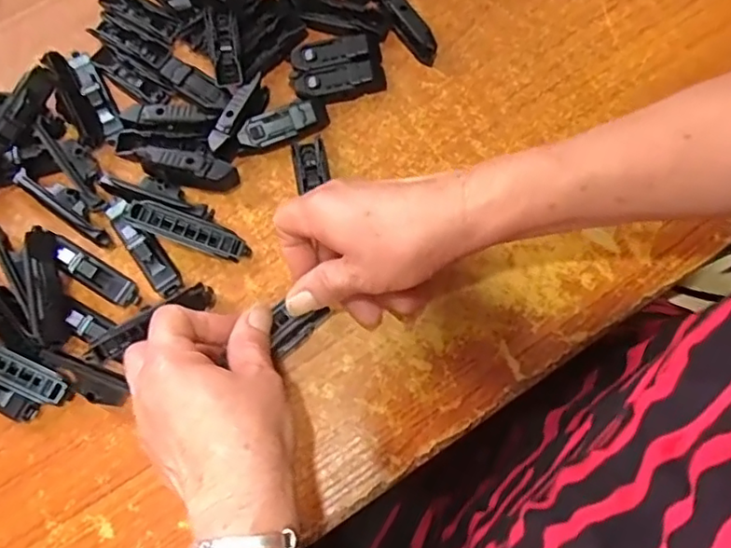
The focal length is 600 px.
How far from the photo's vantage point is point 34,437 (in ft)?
1.197

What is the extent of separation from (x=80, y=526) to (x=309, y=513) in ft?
0.439

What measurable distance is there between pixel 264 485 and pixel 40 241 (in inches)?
9.19

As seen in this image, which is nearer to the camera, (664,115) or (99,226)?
(664,115)

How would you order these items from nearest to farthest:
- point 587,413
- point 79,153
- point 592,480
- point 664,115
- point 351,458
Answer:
point 592,480 < point 664,115 < point 587,413 < point 351,458 < point 79,153

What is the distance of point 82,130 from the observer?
1.330ft

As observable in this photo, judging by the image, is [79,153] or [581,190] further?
[79,153]

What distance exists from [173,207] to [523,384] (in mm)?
249

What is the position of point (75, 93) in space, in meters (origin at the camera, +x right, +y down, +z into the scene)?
(-0.199, -0.124, 0.411)

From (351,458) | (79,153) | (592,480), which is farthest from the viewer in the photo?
(79,153)

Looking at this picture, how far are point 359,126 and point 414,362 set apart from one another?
0.558 ft

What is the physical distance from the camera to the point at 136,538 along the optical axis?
0.347 meters

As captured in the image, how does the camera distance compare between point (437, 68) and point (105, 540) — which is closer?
point (105, 540)

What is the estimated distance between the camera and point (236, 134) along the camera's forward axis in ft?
1.324

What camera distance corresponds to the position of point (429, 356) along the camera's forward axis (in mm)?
375

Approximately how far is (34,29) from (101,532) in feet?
1.189

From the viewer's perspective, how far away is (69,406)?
1.207 ft

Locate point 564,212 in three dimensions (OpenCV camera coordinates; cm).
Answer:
(9.7, -3.0, 29.2)

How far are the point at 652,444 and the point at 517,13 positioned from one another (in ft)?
1.134

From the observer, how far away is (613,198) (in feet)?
0.939

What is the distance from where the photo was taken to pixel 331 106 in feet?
1.397

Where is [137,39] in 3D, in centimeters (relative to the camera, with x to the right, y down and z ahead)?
(-16.6, -17.1, 43.6)

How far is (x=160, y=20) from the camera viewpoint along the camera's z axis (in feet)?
1.442
